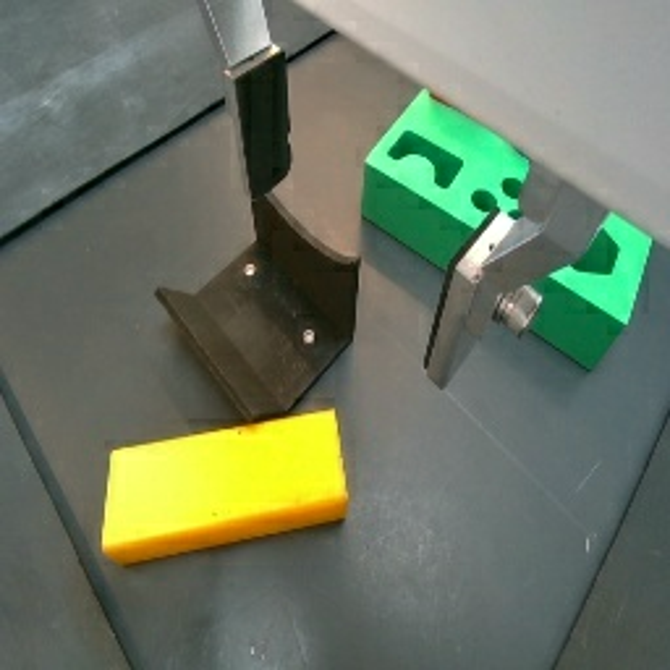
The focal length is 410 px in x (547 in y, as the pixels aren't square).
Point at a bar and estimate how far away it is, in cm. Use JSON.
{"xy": [226, 488], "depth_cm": 25.7}
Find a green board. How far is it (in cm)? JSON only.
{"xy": [420, 137], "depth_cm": 38.8}
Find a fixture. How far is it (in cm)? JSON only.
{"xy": [263, 315], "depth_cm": 34.6}
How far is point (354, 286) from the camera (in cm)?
29.9
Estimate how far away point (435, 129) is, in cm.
39.0
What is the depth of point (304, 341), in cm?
33.4
